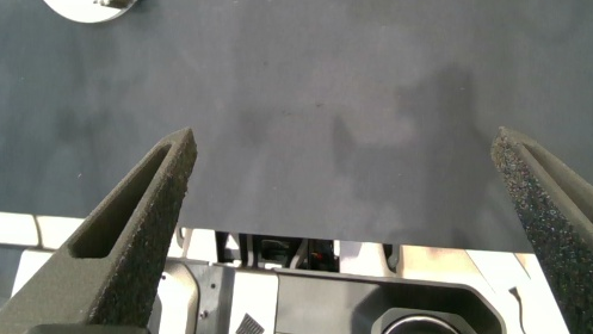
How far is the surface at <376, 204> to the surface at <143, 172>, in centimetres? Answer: 25.6 centimetres
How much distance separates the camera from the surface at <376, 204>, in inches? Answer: 13.0 inches
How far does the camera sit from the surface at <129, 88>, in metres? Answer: 0.378 metres
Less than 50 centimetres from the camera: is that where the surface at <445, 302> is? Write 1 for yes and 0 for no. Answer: 1
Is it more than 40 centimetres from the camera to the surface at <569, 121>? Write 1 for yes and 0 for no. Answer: 0
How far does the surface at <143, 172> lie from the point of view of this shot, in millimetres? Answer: 102 millimetres
